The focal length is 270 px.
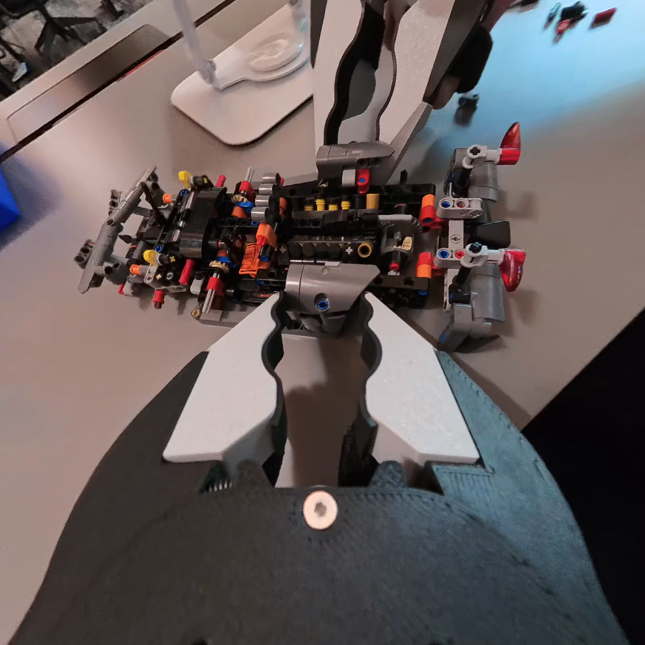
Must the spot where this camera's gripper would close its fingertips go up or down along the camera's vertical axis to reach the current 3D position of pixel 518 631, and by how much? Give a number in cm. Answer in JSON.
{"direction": "down", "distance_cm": 5.8}

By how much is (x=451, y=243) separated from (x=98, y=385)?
252 mm

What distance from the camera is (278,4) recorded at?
351 mm

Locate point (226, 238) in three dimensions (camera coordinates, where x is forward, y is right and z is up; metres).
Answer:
(0.170, -0.060, 0.053)

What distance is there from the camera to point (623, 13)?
220mm

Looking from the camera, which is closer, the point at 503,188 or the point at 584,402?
the point at 584,402

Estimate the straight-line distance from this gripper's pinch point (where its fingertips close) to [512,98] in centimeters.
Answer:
22.7

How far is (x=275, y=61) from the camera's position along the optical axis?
0.280m

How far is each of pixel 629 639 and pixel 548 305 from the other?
14.0 cm

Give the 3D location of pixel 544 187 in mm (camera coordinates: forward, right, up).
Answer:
(179, 146, 89)

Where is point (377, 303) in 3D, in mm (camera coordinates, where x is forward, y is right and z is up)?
(120, 24, 8)

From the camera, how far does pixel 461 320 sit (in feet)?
0.417

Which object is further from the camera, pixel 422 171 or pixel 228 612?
pixel 422 171

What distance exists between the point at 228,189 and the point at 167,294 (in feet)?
0.354

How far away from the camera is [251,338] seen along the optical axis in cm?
9.9

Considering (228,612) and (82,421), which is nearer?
(228,612)

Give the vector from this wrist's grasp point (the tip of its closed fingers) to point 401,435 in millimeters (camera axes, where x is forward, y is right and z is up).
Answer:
(-86, 19, -43)

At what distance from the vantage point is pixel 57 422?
0.189m

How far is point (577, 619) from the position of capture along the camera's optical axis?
0.134 feet

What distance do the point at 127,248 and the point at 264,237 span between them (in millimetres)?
163

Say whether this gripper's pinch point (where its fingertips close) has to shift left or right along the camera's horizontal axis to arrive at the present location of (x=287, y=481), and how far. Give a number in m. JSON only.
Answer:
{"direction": "left", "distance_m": 0.019}

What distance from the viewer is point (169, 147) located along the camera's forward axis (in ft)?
0.931

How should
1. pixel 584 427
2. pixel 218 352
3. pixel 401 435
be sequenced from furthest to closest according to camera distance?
pixel 584 427 → pixel 218 352 → pixel 401 435

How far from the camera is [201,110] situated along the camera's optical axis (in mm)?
291

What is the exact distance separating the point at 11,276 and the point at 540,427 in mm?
435

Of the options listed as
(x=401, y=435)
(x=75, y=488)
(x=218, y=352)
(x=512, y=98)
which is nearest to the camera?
(x=401, y=435)

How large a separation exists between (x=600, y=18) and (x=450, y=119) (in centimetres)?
14.9
